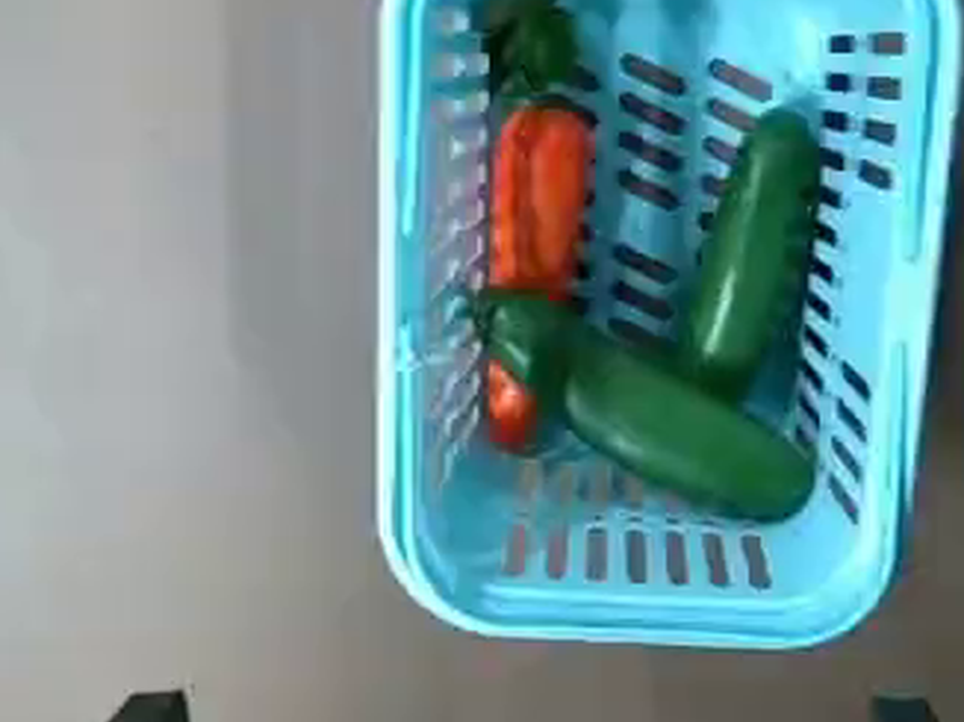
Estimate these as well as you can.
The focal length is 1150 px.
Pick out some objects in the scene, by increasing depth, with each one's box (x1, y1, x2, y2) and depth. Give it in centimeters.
1. green cucumber: [472, 289, 814, 522], 50.3 cm
2. green cucumber: [675, 109, 820, 404], 51.6 cm

